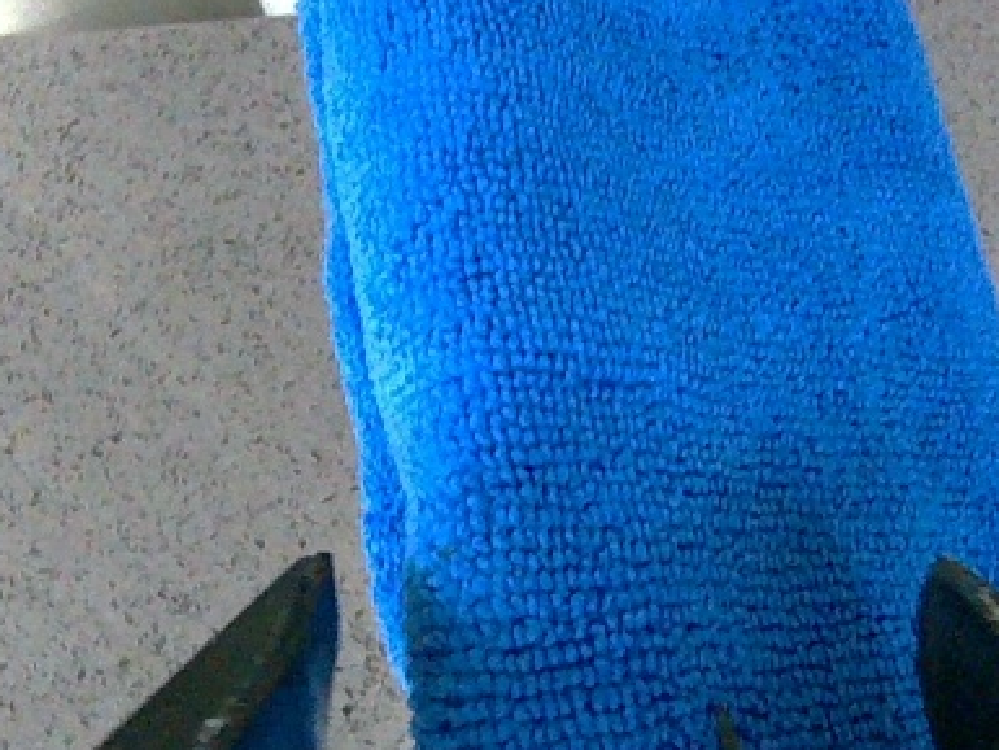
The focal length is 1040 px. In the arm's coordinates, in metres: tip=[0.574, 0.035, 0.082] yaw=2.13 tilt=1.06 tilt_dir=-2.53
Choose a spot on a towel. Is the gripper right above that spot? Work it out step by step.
Towel: pixel (655, 393)
Going straight down, the gripper lands at: (611, 600)
Offset right in the picture ≈ 0.005 m
Offset up in the picture ≈ 0.024 m
Picture right, in the arm's axes = (cos(yaw), sin(yaw)) = (cos(2.13), sin(2.13)) = (-0.531, 0.848)
Picture up, in the arm's axes = (-sin(yaw), cos(yaw)) = (-0.848, -0.531)
Move = offset right × picture right + offset up × picture up = 0.005 × (-0.531, 0.848) + 0.024 × (-0.848, -0.531) = (-0.023, -0.009) m
Target = tip + move = (0.574, 0.035) + (-0.023, -0.009) = (0.551, 0.026) m
Distance to move = √((-0.023)² + (-0.009)²) = 0.025 m
Lined up (within 0.02 m)? 0.025 ≥ 0.02, so no
